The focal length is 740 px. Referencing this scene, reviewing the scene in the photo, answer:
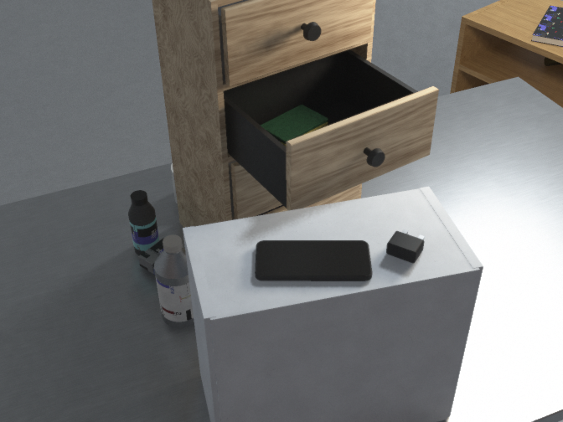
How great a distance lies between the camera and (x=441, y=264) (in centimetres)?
91.6

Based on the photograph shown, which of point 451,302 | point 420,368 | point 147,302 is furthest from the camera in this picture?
point 147,302

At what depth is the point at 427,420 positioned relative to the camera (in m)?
1.09

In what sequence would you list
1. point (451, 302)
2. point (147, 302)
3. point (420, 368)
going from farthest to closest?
point (147, 302) > point (420, 368) > point (451, 302)

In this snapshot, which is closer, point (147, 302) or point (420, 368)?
point (420, 368)

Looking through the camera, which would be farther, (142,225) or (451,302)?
(142,225)

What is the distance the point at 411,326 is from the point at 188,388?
15.36 inches

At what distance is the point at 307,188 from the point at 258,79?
22.2 cm

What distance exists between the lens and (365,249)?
3.033ft

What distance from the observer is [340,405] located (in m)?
1.01

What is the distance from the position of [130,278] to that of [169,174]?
32.0cm

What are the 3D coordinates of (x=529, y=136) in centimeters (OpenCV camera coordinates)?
(55.4, -16.6, 167.7)

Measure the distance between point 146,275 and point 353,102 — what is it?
1.585 ft

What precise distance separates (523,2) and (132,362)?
1.66m

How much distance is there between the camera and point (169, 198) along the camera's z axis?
1.51 meters

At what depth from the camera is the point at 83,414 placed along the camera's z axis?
3.626 feet

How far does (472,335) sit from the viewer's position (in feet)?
4.02

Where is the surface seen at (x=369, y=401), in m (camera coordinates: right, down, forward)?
(0.120, 0.262, 1.023)

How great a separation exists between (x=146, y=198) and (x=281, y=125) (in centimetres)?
30.3

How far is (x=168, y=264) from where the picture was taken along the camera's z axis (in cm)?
116.6

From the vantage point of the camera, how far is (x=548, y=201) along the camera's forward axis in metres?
1.50

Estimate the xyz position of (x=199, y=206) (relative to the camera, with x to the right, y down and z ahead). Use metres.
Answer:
(-0.146, -0.008, 1.320)
